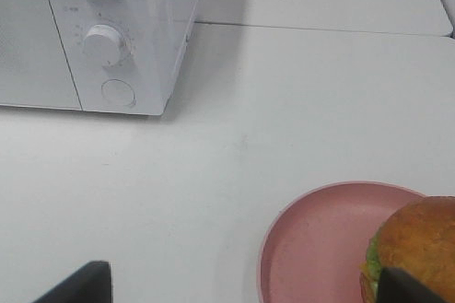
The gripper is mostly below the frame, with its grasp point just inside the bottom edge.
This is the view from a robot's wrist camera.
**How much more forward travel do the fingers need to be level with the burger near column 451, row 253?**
6.5 in

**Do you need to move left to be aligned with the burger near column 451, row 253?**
no

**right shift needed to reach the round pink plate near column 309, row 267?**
yes

